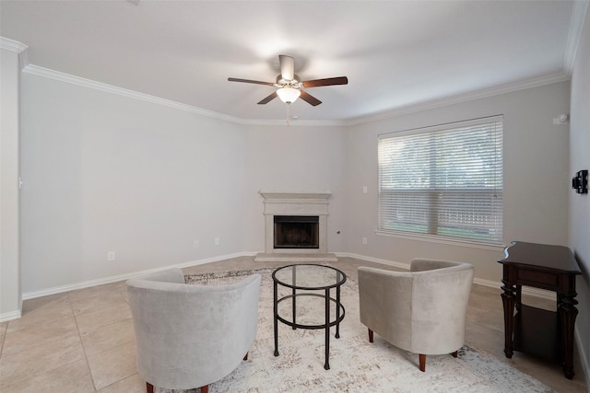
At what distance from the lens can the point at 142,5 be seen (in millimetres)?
1961

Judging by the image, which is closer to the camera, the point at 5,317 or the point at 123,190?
the point at 5,317

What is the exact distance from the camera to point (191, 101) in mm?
4121

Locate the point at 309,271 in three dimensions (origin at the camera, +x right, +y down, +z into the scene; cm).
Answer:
(14, 75, 259)

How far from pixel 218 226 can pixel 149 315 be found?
135 inches

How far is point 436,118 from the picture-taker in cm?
399

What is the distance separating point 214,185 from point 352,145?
9.03ft

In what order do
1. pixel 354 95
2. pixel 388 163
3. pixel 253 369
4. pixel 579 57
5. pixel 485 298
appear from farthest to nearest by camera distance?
pixel 388 163
pixel 354 95
pixel 485 298
pixel 579 57
pixel 253 369

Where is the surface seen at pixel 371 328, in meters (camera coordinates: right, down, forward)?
(0.61, 1.06, 2.08)

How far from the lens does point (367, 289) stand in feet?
6.76

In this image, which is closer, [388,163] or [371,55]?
[371,55]

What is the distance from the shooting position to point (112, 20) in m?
2.13

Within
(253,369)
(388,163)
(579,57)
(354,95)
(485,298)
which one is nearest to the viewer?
(253,369)

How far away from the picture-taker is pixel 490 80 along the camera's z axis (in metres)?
3.21

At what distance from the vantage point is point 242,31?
224 cm

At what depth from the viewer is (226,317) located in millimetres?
1522

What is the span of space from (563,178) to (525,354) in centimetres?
220

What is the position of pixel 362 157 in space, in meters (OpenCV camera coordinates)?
(1.29, -0.74, 4.94)

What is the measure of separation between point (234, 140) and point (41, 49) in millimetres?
2812

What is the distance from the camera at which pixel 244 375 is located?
1.79 m

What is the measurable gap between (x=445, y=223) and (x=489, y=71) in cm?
209

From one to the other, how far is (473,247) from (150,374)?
157 inches
